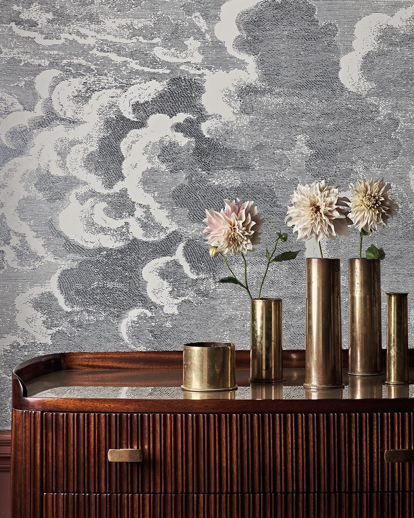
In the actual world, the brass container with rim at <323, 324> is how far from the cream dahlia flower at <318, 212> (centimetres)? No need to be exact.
24 cm
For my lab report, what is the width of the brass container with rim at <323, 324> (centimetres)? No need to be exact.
7 cm
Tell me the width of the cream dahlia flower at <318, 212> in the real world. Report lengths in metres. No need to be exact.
0.13 m
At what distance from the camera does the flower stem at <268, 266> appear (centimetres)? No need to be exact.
192 cm
